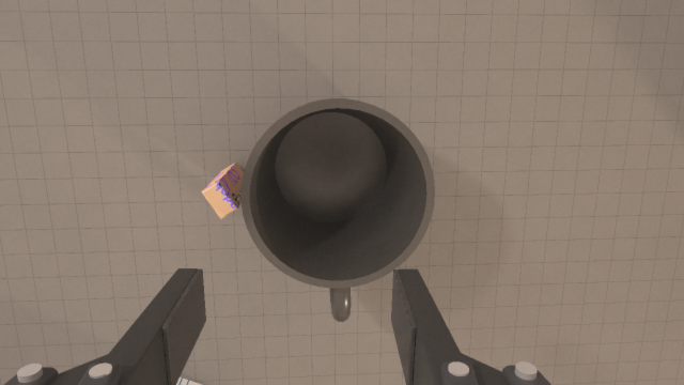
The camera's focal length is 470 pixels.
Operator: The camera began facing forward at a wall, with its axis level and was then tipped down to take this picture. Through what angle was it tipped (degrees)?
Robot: Approximately 76°.
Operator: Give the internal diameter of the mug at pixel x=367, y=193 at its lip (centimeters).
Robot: Approximately 8.2 cm.
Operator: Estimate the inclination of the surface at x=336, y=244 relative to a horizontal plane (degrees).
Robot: Approximately 84°.
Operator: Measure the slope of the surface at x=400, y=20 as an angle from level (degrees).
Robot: Approximately 0°.
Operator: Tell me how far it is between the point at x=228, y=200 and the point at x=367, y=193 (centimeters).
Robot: Approximately 9.3 cm.
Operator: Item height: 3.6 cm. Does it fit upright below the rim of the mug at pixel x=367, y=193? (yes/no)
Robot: Yes.
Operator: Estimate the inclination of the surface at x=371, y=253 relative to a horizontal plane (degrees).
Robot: Approximately 88°.
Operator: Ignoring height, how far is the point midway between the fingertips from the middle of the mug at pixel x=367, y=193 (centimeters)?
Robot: Approximately 2.6 cm.
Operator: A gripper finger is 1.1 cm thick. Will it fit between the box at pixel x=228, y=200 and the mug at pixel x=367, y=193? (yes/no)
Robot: No.
